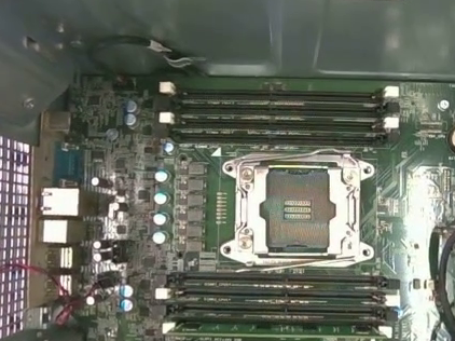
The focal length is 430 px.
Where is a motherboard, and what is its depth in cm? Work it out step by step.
Location: (294, 259)
Edge pixels: (50, 261), (431, 255)
Apparent size = sqrt((431 - 50)**2 + (261 - 255)**2) = 381 px
Physical size ~ 25.4 cm
Distance from the camera = focal length * physical size / apparent size = 430 * 25.4 / 381 = 28.7 cm
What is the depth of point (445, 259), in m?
0.28
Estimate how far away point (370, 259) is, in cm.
29.0
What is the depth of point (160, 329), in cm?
28.9
